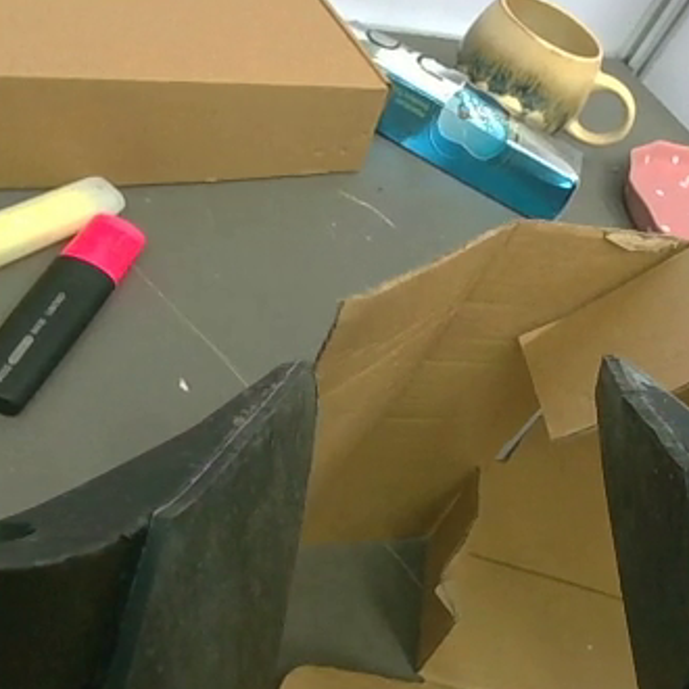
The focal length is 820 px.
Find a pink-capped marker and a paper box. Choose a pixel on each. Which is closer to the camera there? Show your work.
Pink-capped marker: pixel (34, 337), depth: about 31.4 cm
Paper box: pixel (485, 345), depth: about 24.6 cm
Depths: 24.6 < 31.4
Closer to the camera: paper box
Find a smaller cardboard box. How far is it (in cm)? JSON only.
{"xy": [44, 34], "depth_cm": 36.7}
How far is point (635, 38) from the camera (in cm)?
90.2
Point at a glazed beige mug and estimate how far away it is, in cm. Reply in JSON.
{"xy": [527, 53], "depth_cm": 55.7}
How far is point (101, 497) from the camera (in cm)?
8.5
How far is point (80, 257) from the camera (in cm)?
34.6
